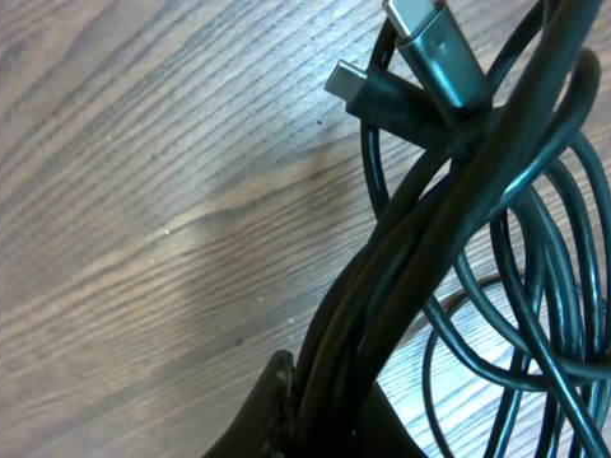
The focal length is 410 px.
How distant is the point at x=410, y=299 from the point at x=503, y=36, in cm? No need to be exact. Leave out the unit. 21
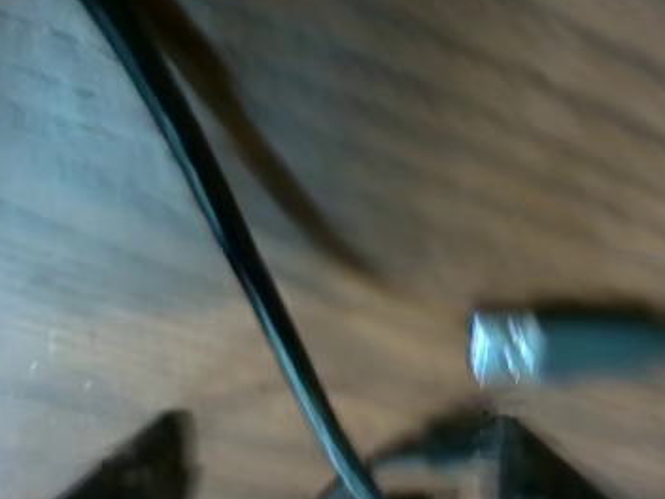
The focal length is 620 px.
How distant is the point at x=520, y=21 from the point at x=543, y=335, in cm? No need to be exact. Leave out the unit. 7
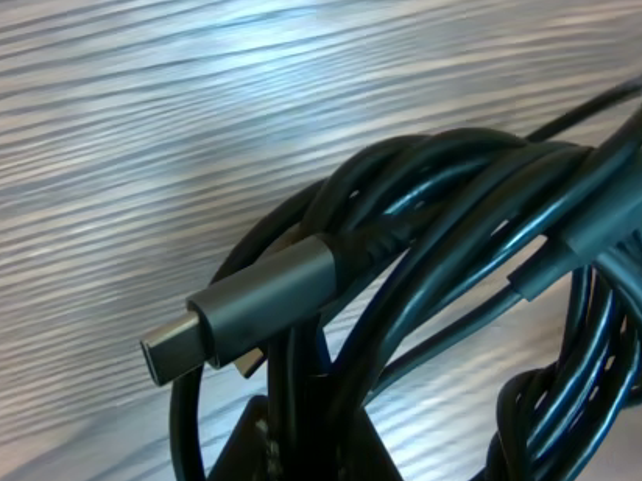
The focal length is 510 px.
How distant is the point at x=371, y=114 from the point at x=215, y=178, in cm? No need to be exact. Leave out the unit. 6
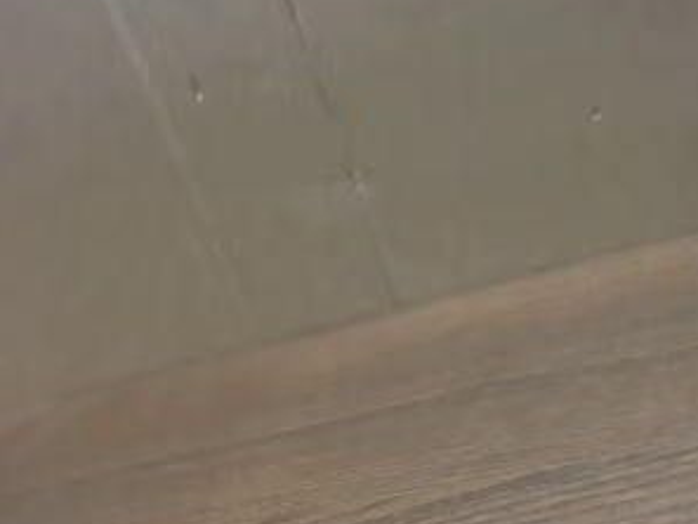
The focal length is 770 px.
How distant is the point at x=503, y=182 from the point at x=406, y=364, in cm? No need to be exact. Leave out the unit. 16
